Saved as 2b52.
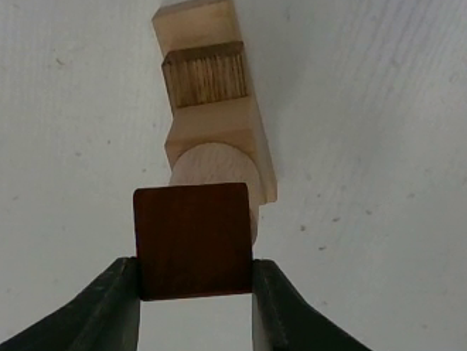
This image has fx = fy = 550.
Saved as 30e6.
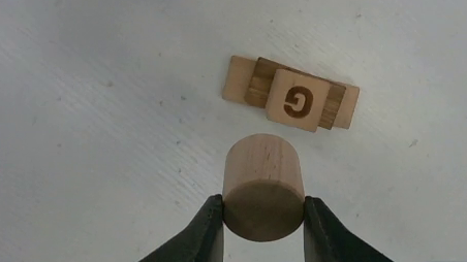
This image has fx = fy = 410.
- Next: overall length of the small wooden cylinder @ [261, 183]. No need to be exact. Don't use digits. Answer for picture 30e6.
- four centimetres
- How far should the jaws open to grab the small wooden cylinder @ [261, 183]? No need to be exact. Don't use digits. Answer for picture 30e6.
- three centimetres
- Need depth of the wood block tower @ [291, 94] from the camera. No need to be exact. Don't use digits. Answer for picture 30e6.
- twenty-three centimetres
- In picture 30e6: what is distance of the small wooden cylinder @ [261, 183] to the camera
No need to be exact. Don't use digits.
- thirteen centimetres
